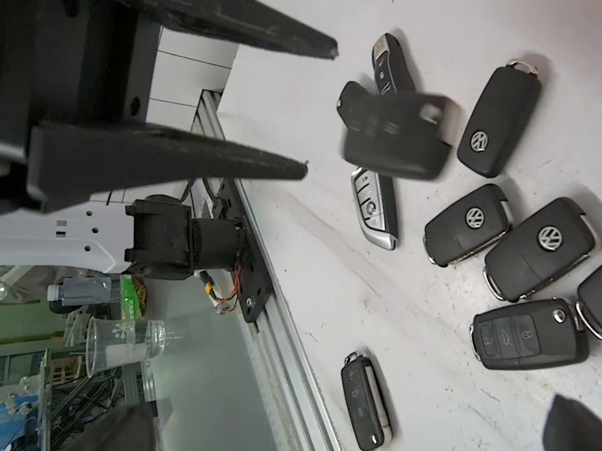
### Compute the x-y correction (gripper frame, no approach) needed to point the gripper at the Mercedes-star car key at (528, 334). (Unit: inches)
4.1in right, 3.2in down

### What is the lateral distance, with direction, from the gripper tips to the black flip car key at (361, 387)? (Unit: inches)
0.5in right

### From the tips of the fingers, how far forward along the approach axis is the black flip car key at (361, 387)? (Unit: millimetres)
172mm

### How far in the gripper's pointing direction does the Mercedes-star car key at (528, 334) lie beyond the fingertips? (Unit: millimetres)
112mm

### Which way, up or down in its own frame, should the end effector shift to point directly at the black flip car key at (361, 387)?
down

